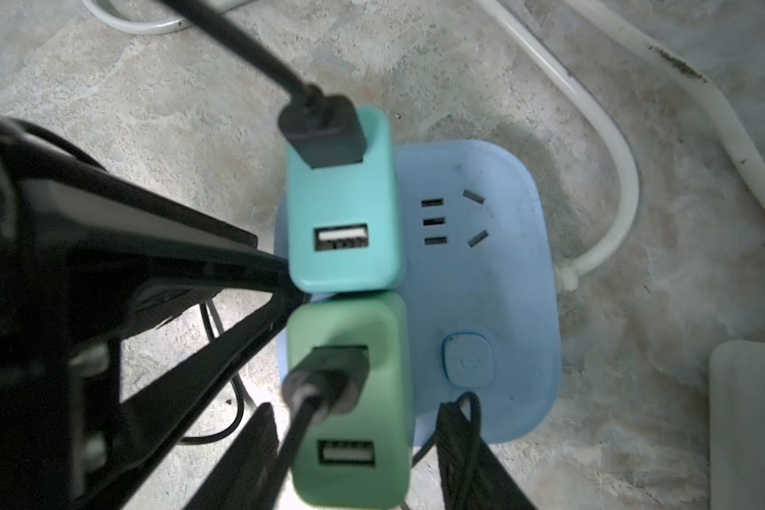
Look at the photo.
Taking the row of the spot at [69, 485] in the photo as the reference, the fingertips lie above it.
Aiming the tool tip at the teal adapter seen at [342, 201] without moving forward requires 0.002 m left and 0.062 m up.
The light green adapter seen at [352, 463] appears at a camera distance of 0.069 m.
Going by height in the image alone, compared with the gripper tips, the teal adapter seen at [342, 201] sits higher.
